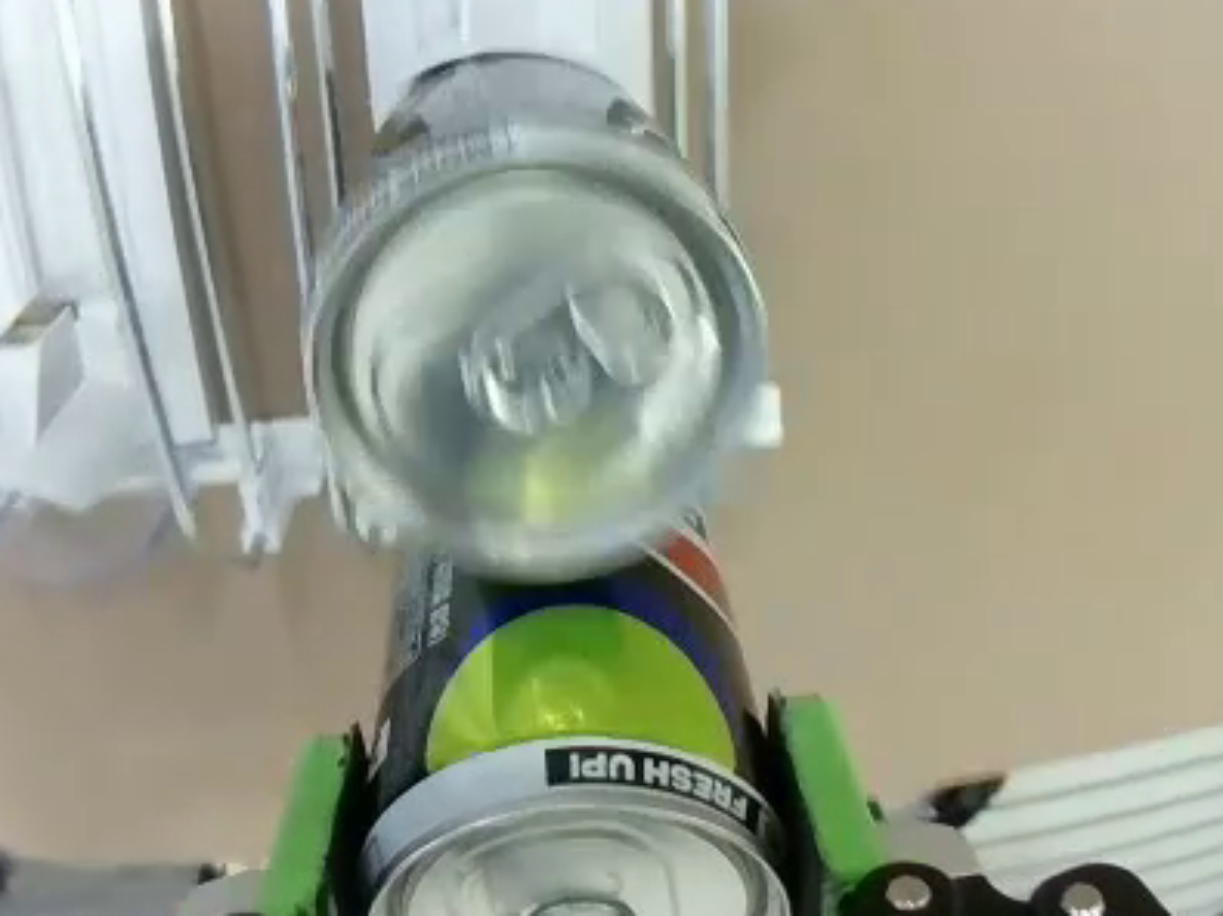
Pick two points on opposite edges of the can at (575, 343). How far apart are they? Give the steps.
Physical size ≈ 5.3 cm
Endpoints: (338, 231), (746, 424)
Apparent size = √((746 − 338)² + (424 − 231)²) = 451 px
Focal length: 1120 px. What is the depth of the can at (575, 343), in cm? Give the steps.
Depth = focal length × physical size / apparent size = 1120 × 5.3 / 451 = 13.2 cm
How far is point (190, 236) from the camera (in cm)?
26.2
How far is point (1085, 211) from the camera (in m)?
0.27
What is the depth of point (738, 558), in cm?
31.8
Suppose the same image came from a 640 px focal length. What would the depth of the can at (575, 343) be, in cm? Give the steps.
Depth = focal length × physical size / apparent size = 640 × 5.3 / 451 = 7.5 cm
